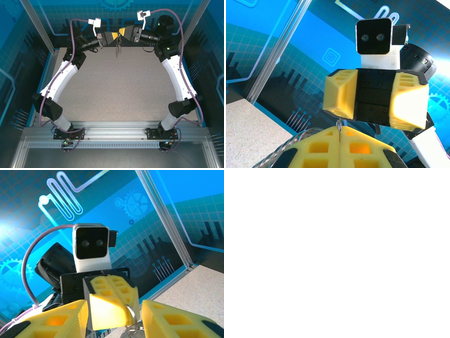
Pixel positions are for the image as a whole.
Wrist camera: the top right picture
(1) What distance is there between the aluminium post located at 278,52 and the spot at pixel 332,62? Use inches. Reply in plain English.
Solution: The distance separating the aluminium post located at 278,52 and the spot at pixel 332,62 is roughly 11.5in.
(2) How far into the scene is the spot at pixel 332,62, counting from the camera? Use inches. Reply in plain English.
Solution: The camera's distance to the spot at pixel 332,62 comes out to 27.3in.
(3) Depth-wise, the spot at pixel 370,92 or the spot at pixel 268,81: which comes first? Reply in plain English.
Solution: Weighing the spot at pixel 370,92 against the spot at pixel 268,81 for camera distance, the nearer is the spot at pixel 370,92.
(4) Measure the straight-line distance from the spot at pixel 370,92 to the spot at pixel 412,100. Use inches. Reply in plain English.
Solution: Between the spot at pixel 370,92 and the spot at pixel 412,100, the distance is 3.1in.
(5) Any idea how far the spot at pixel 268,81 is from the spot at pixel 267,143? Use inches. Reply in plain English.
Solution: The direct distance between the spot at pixel 268,81 and the spot at pixel 267,143 works out to 13.3in.
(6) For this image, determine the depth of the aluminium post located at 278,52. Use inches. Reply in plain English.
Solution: The aluminium post located at 278,52 is at a depth of 28.2in.
